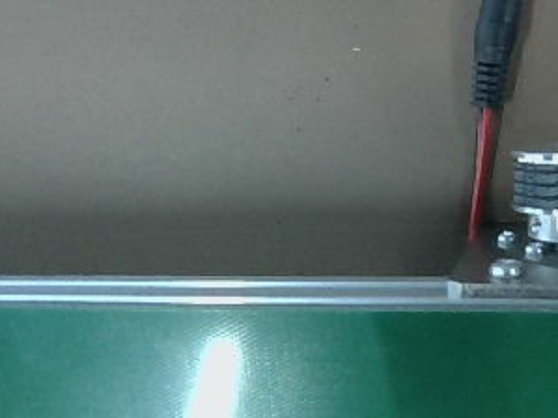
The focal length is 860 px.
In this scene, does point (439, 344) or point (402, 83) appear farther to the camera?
point (402, 83)

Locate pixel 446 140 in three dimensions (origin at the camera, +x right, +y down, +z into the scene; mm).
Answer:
(47, -19, 242)

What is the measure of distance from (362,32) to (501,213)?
0.06 m

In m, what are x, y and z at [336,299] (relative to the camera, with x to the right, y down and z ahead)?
(0.012, 0.019, 0.183)

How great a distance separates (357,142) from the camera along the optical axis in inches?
9.84

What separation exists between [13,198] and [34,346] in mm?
92

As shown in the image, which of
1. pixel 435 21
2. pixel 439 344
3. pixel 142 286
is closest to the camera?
pixel 439 344

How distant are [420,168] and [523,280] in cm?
7.6

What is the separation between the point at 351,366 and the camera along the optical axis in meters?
0.18

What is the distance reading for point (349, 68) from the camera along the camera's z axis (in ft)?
0.81

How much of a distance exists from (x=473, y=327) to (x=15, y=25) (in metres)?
0.18

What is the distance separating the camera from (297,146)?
0.26 metres

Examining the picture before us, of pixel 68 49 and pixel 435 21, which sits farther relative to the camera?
pixel 68 49

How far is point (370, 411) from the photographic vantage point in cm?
18.3

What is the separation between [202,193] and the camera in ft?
0.88

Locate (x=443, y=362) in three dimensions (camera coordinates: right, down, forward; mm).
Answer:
(34, 32, 176)

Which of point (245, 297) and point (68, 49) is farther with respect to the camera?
point (68, 49)

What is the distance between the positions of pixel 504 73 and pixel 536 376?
0.304 ft

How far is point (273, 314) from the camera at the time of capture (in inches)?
7.34

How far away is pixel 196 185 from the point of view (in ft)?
0.88

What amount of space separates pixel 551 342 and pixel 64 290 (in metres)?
0.11

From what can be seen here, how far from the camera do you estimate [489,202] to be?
240mm

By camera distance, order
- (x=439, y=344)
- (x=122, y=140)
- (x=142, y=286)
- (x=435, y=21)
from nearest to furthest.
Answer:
(x=439, y=344)
(x=142, y=286)
(x=435, y=21)
(x=122, y=140)
